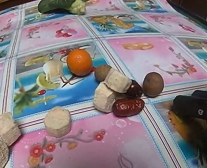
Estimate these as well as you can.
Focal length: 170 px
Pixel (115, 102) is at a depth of 6 in.
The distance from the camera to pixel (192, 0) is 50 in.
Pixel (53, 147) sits 5 in from the camera.
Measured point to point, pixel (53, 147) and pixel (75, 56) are 4 in apart.
